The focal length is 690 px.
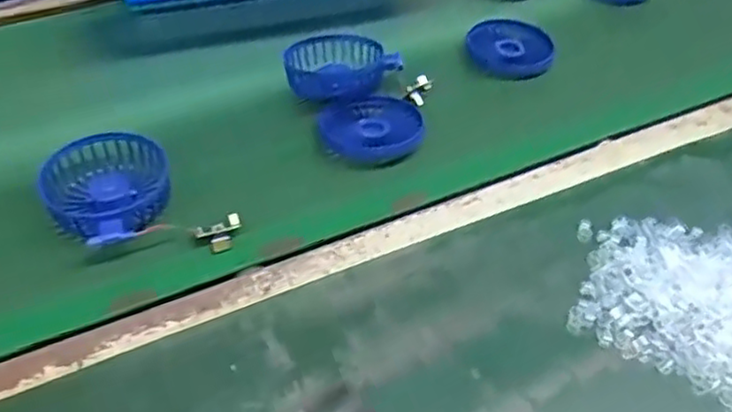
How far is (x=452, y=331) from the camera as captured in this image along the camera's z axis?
432 millimetres

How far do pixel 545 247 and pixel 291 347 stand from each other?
197 mm

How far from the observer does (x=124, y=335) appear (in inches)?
16.75

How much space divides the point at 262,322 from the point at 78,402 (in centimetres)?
11.1

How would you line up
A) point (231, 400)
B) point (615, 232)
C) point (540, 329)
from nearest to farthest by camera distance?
point (231, 400)
point (540, 329)
point (615, 232)

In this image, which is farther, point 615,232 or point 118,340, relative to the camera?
point 615,232

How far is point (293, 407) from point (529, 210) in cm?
23.4

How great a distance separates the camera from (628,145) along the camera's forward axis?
569mm

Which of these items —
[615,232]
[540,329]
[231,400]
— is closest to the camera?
[231,400]

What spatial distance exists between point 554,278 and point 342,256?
0.146 metres

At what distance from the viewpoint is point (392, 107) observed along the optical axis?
0.590 meters

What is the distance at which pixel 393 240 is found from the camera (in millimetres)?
493

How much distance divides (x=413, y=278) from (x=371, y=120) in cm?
17.8

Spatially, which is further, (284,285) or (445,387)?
(284,285)

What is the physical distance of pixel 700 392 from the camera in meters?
0.416

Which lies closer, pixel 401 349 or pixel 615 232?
pixel 401 349

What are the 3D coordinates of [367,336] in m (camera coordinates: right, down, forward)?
(0.001, 0.080, 0.426)

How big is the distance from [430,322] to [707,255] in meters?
0.203

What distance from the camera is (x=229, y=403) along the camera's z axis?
39.8 cm

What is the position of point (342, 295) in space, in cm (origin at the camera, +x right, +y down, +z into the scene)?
(-1.5, 5.8, 44.3)

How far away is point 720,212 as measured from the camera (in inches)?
20.30

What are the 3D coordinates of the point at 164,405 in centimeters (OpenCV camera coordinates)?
(-11.5, 11.4, 39.3)

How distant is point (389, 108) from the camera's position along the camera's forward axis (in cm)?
59.1
